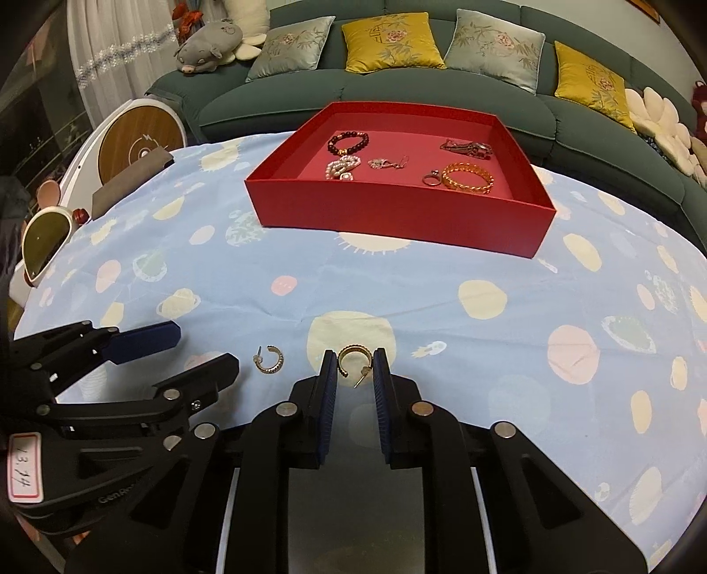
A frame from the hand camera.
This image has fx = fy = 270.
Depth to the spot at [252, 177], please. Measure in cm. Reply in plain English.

Measured from the camera, the spot at [252, 177] is 20 centimetres away.

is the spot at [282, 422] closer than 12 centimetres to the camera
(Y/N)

Y

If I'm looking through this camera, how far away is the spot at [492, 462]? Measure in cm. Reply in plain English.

The spot at [492, 462] has a depth from the camera of 6 centimetres.

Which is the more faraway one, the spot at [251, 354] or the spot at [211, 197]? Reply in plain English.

Of the spot at [251, 354] and the spot at [211, 197], the one farther from the camera is the spot at [211, 197].

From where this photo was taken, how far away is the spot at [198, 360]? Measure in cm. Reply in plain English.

The distance from the camera to the spot at [198, 360] is 16 centimetres.

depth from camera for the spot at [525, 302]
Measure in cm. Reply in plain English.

From the lens, the spot at [525, 302] is about 16 centimetres away.

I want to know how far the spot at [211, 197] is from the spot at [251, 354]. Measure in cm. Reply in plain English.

The real-world distance between the spot at [211, 197] and the spot at [251, 354] is approximately 23 centimetres.

